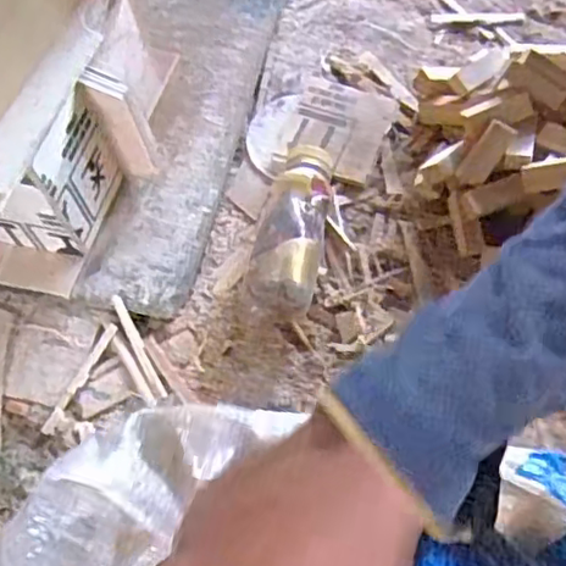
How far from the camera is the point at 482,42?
719 mm

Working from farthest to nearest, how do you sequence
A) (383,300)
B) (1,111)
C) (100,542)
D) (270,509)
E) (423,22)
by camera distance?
(423,22)
(383,300)
(1,111)
(100,542)
(270,509)

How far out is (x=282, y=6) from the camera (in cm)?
75.0

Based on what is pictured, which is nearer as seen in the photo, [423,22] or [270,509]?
[270,509]

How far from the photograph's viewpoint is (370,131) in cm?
65.4

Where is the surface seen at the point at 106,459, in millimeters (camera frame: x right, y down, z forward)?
(-72, 71, 311)

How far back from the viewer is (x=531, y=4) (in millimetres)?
740

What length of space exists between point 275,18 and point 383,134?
18.8 cm

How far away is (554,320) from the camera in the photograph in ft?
0.82

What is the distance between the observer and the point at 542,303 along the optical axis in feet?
0.84

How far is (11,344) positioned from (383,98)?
0.39 meters

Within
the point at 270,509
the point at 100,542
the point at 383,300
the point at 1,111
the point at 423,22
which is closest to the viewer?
the point at 270,509

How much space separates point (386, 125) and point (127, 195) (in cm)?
23.9

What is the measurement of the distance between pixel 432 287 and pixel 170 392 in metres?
0.22

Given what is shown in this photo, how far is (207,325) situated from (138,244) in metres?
0.10

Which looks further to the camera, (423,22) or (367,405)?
(423,22)

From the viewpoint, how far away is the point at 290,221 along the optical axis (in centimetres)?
57.6

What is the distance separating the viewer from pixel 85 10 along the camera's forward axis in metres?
0.57

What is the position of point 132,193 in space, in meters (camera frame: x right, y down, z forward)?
(-0.132, -0.079, 0.648)

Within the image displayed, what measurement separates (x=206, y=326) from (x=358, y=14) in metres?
0.36

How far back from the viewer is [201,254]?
61.2 cm

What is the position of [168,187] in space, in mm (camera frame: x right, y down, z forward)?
(-100, -84, 647)

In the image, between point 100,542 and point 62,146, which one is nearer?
point 100,542
